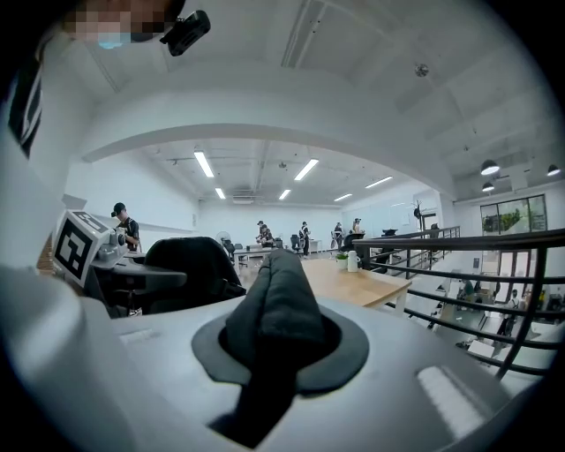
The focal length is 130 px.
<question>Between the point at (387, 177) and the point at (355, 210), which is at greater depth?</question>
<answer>the point at (355, 210)</answer>
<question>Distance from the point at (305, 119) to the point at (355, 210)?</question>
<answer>20.7 ft</answer>
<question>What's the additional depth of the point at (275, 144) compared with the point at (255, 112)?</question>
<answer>7.4 ft</answer>
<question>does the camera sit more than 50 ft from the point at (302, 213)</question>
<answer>no</answer>
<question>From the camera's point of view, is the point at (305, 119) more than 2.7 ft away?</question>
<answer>yes</answer>
